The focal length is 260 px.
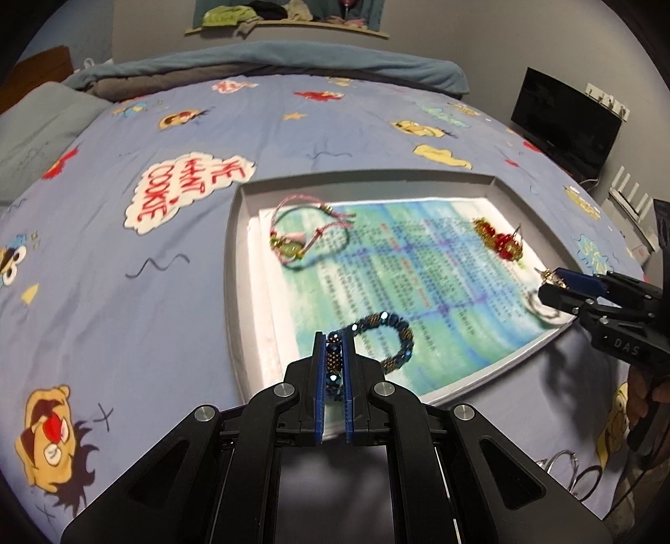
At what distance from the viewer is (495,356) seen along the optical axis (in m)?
0.148

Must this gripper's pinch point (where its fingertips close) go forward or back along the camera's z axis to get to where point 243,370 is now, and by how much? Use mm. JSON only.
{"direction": "back", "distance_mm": 22}

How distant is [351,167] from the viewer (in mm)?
282

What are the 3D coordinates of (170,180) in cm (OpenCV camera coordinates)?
(-18.9, -11.0, 23.7)

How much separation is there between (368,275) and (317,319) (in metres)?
0.052

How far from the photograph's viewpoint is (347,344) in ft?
0.335

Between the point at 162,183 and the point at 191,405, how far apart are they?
24.5cm

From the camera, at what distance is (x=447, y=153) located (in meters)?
0.365

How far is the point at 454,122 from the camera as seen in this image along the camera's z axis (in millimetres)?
537

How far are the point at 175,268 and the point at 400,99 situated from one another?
2.475ft

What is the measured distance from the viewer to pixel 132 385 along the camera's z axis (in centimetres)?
11.2

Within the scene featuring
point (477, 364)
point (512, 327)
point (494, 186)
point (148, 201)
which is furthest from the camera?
point (494, 186)

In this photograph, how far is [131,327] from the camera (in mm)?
134

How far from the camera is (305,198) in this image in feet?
0.713

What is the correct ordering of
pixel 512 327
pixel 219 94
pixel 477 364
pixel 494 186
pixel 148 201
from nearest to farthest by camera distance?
1. pixel 477 364
2. pixel 512 327
3. pixel 148 201
4. pixel 494 186
5. pixel 219 94

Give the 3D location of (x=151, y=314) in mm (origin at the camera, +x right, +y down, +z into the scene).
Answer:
(-125, 26, 142)

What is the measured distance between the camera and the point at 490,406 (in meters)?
0.126

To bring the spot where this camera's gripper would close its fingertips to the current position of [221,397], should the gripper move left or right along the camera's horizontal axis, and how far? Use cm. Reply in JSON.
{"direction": "left", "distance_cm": 6.3}

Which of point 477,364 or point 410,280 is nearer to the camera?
point 477,364

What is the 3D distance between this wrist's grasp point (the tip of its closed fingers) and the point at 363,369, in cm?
4.5

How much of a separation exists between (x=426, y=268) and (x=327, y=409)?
0.429 ft

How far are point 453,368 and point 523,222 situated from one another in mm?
204

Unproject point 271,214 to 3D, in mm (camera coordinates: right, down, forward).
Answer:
(-55, -53, 214)

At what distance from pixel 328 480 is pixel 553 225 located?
41.7 cm

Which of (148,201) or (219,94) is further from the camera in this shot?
(219,94)

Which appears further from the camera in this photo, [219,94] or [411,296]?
[219,94]

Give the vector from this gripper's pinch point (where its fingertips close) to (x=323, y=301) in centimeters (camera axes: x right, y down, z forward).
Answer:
(-0.7, -1.8, 3.7)
